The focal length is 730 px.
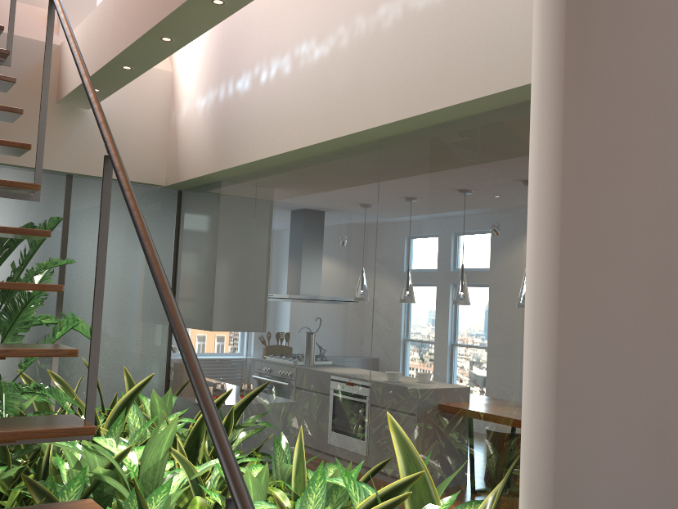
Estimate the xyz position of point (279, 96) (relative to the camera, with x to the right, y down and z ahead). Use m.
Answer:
(-0.32, -0.84, 3.86)

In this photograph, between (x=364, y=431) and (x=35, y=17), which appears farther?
(x=35, y=17)

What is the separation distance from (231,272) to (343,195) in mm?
1250

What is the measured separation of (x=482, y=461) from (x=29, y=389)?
83.4 inches

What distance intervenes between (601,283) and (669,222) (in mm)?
150

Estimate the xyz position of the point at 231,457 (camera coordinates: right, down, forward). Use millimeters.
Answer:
(-174, 328, 1179)

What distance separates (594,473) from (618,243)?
0.38 meters

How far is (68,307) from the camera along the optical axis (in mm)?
4846

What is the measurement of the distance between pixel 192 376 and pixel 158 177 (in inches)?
158

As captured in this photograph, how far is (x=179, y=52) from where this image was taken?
5.12 meters

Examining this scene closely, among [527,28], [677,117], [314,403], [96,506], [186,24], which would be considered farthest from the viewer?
[314,403]

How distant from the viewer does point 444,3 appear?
2.81 metres

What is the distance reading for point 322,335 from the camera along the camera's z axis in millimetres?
3606

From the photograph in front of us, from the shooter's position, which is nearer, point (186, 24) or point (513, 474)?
point (513, 474)

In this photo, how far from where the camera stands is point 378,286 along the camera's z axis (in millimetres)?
3263

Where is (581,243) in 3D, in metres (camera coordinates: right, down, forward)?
(0.41, -0.02, 1.22)

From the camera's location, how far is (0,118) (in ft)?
9.41

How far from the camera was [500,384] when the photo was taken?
8.59 ft

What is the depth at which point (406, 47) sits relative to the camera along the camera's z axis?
9.80 ft

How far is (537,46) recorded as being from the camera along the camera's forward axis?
136 centimetres

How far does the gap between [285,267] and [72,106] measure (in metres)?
1.98

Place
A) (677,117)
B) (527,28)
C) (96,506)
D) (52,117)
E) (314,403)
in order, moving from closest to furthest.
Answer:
(677,117) → (96,506) → (527,28) → (314,403) → (52,117)

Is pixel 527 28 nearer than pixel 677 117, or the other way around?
pixel 677 117
